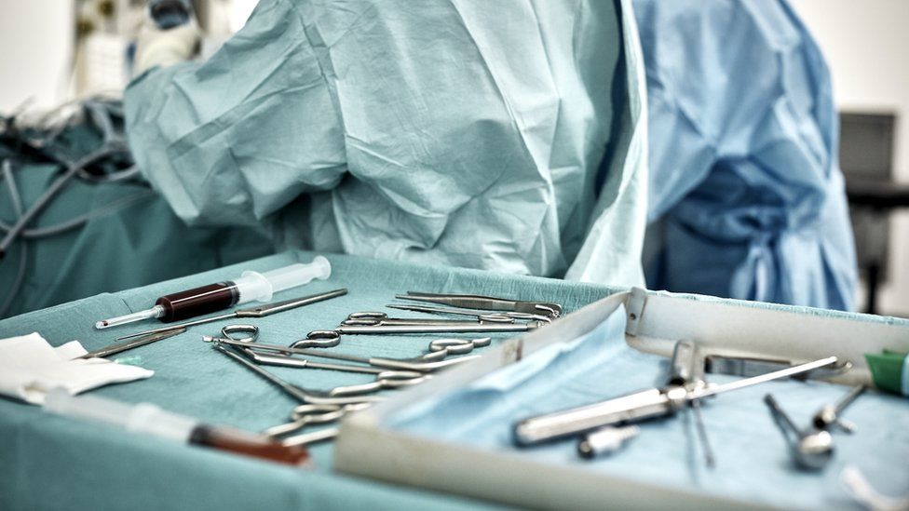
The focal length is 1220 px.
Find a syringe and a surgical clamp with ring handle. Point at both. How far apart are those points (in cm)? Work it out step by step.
Syringe: pixel (225, 293), depth ~ 87.0 cm
Surgical clamp with ring handle: pixel (374, 361), depth ~ 73.2 cm
Offset in the image plane ~ 12.1 cm
Depth offset = 87.0 - 73.2 = 13.8 cm
Total distance = sqrt(offset in the image plane**2 + depth offset**2) = sqrt(12.1**2 + 13.8**2) = 18.4 cm
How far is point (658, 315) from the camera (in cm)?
78.3
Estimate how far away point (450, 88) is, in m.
0.940
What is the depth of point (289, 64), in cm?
96.2
